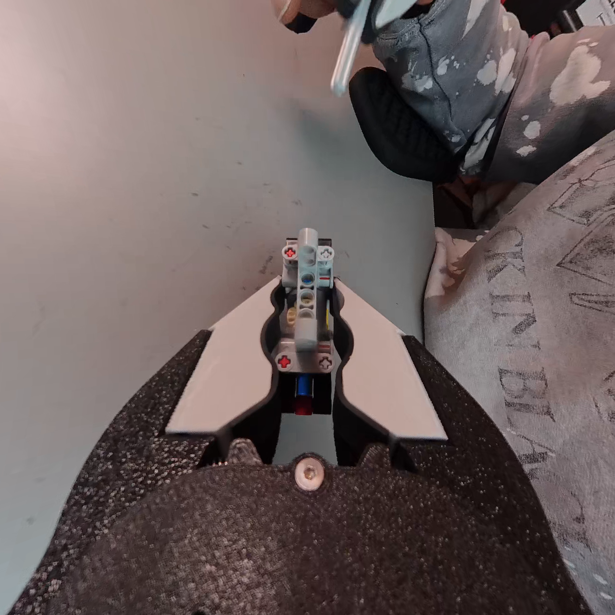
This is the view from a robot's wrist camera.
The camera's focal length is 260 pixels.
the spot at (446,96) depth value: 263 millimeters.
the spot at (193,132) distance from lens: 167 millimeters.
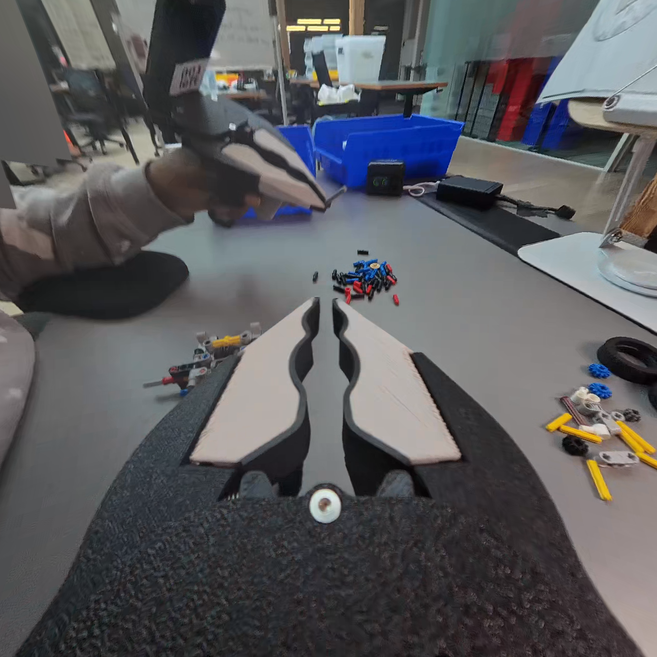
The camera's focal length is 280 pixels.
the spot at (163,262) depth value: 360 millimeters.
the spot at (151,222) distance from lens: 308 millimeters.
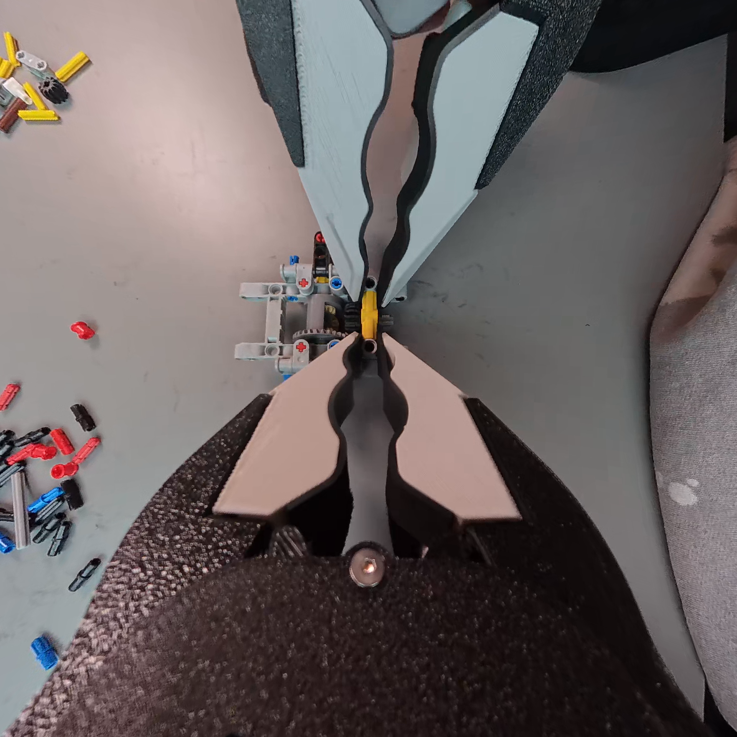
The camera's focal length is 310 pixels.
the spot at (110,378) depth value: 175 millimeters.
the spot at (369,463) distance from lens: 164 millimeters.
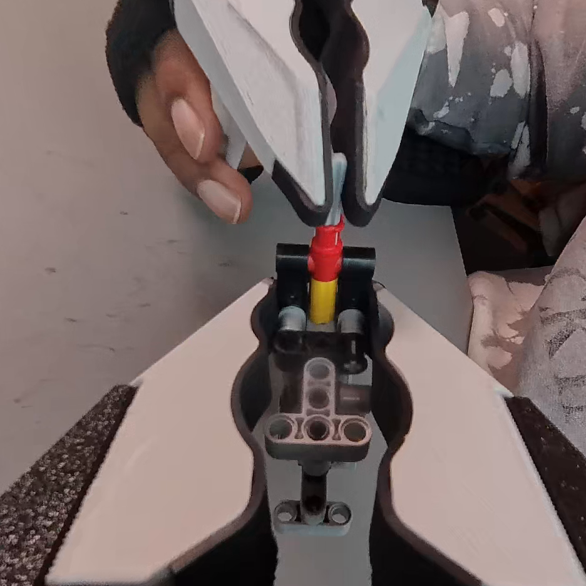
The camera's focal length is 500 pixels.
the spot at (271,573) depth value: 166 millimeters.
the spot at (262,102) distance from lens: 108 millimeters.
